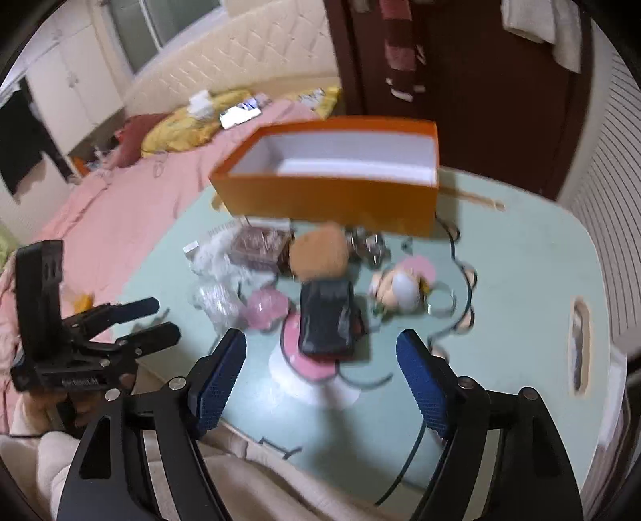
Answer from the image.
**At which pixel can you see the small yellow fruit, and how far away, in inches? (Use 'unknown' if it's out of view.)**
unknown

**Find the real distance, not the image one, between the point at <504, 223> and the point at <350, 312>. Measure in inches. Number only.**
5.9

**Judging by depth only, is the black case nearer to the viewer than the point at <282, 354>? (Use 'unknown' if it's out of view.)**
yes

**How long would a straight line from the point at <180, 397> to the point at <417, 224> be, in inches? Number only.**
6.5

